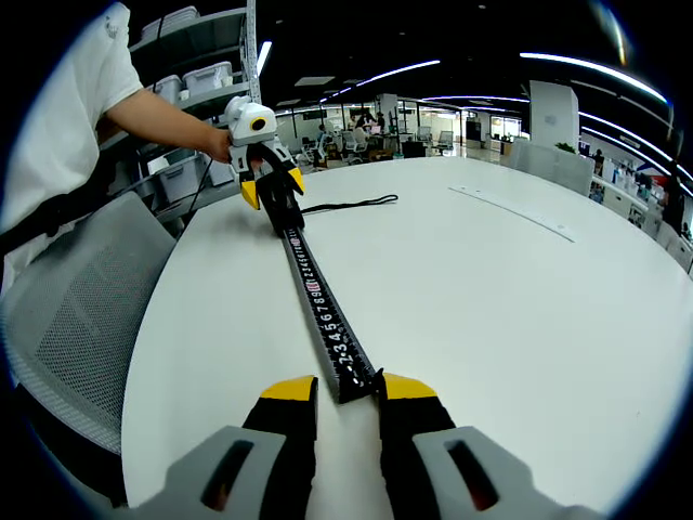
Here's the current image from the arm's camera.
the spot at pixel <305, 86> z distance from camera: 4.242 m
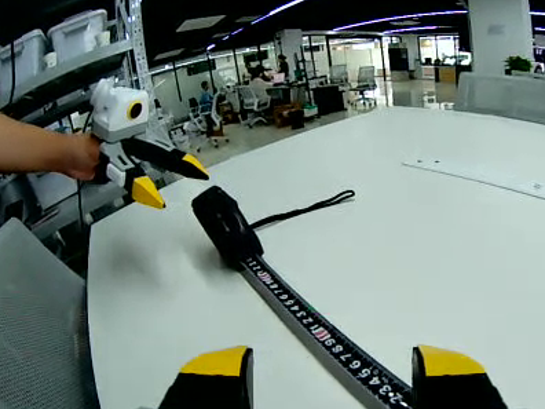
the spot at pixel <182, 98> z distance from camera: 5.646 m
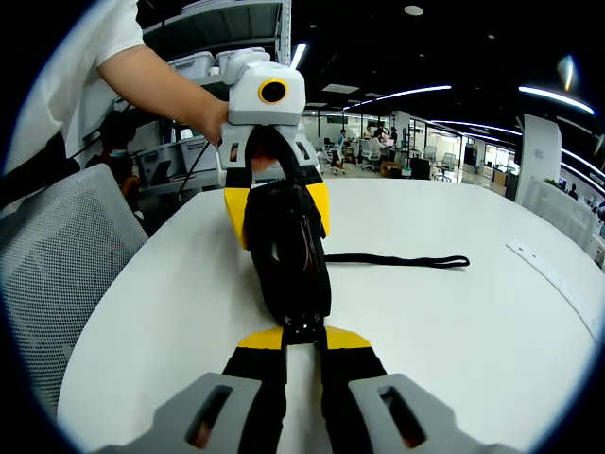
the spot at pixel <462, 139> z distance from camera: 4.601 m
